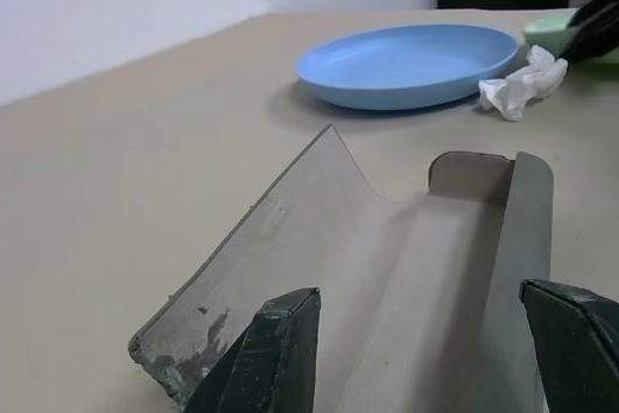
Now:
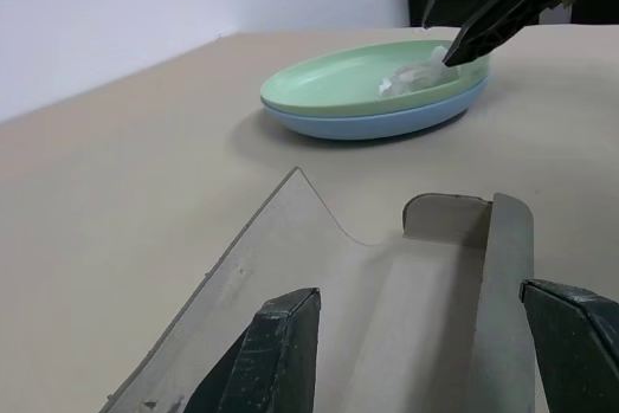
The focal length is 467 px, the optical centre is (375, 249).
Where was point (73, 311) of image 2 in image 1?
[122, 251]
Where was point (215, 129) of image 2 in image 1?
[250, 100]
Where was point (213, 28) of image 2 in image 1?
[246, 9]
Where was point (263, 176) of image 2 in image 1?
[296, 141]
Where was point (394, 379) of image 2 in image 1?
[418, 311]
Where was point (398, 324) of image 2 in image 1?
[422, 267]
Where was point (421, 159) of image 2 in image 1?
[448, 128]
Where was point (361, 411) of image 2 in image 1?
[387, 336]
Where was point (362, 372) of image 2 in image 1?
[388, 305]
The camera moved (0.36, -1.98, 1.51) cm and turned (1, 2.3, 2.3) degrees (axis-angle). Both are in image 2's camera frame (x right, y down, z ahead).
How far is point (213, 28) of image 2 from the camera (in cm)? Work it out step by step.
Same point in image 1: (246, 9)
Lens distortion: small
Corrected for the turn = (246, 9) rotated by (-1, -2.3, -2.3) degrees = (217, 22)
Shift in y = 22 − 28 = -6 px, too small to triangulate
Estimated depth ≈ 80.7 cm
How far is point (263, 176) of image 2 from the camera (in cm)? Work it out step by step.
Same point in image 1: (296, 141)
Lens distortion: small
Corrected for the turn = (296, 141) rotated by (-1, -2.3, -2.3) degrees = (273, 152)
Shift in y = 152 − 176 = -24 px
Pixels from centre = 152 − 249 = -97 px
Depth = (focal length × move down − pixels from centre × move ahead) / shift = (467 × (-1.98) − (-97) × 1.51) / (-24) = (-924.66 − (-146.47)) / (-24) = -778.19 / (-24) = 32.4 cm
